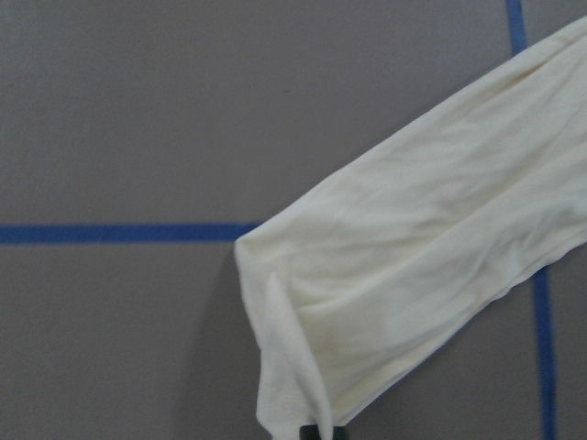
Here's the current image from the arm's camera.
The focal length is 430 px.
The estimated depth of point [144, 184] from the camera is 226 millimeters.
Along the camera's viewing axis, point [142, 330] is 212 millimeters out.
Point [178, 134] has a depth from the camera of 232 millimeters.
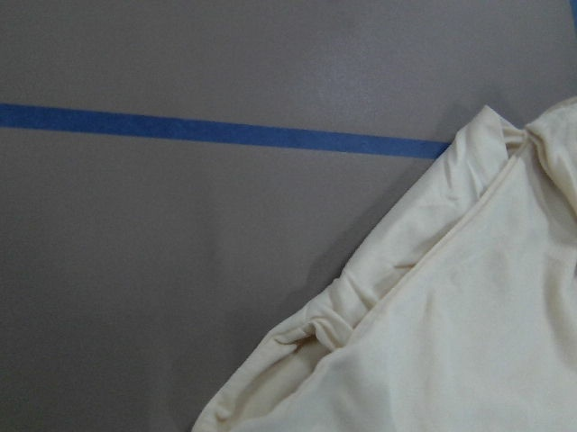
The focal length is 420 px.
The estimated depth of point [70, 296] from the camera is 159 millimeters.
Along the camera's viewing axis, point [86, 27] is 180 millimeters out.
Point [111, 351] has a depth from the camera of 160 millimeters.
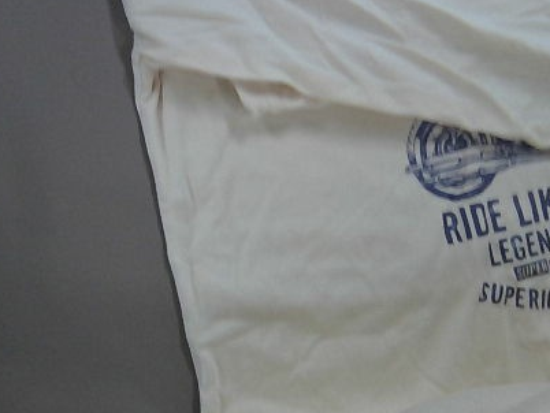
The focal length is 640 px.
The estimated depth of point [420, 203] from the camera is 329 millimeters.
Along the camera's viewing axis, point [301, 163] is 321 millimeters out.
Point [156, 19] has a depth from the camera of 317 millimeters.
